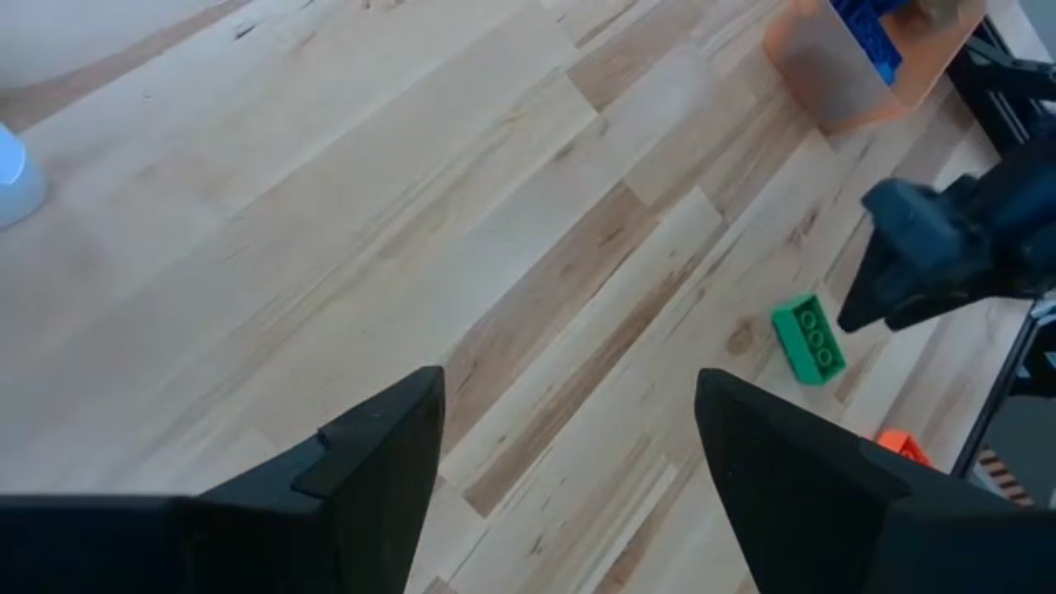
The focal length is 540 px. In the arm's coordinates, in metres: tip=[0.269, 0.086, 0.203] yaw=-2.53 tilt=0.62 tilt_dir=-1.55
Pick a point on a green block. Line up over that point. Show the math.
Green block: pixel (801, 322)
Where the gripper would land: (410, 389)
Error right in the image ~ 0.288 m
Error up in the image ~ 0.048 m
Image right, in the arm's axes = (cos(yaw), sin(yaw)) = (cos(-2.53), sin(-2.53)) = (-0.819, -0.574)
Image up, in the arm's axes = (-sin(yaw), cos(yaw)) = (0.574, -0.819)
Move = error right * image right + error up * image up = 0.288 * (-0.819, -0.574) + 0.048 * (0.574, -0.819) = (-0.208, -0.205) m
Goal = tip + move = (0.269, 0.086) + (-0.208, -0.205) = (0.061, -0.119) m
Distance to move = sqrt((-0.208)**2 + (-0.205)**2) = 0.292 m
Already lined up (within 0.02 m)? 0.292 >= 0.02, so no
